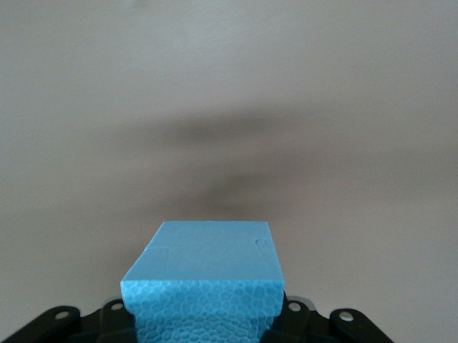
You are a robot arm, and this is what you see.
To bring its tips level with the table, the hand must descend 15.1cm.
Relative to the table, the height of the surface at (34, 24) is 0.0cm.
